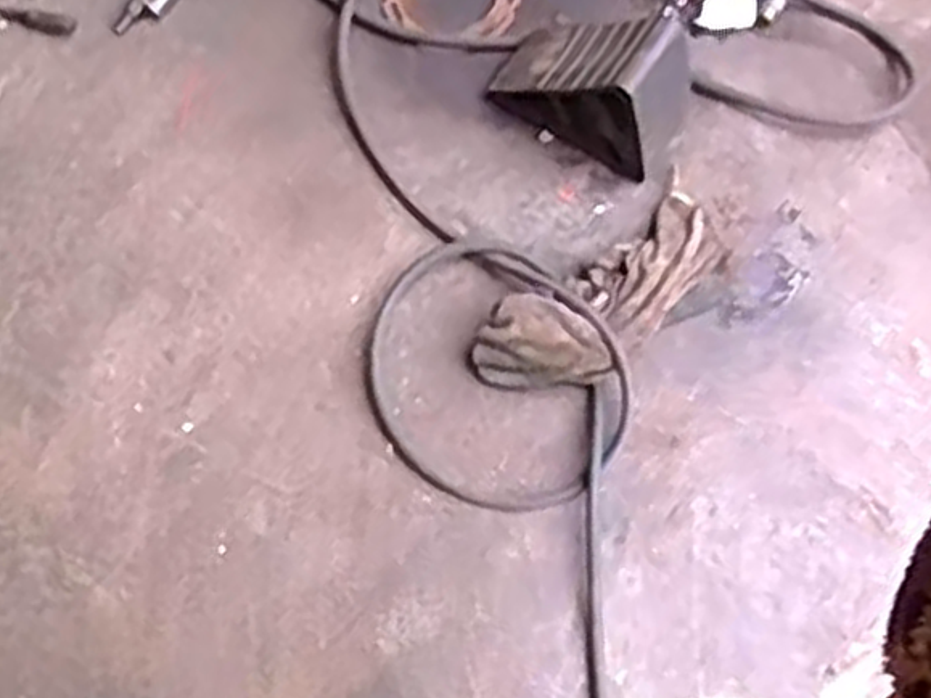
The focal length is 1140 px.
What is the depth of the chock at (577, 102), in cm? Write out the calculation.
Edge pixels: (483, 93), (689, 93)
Physical size ≈ 26.1 cm
Apparent size = 689 - 483 = 206 px
Depth = focal length × physical size / apparent size = 1140 × 26.1 / 206 = 144.4 cm
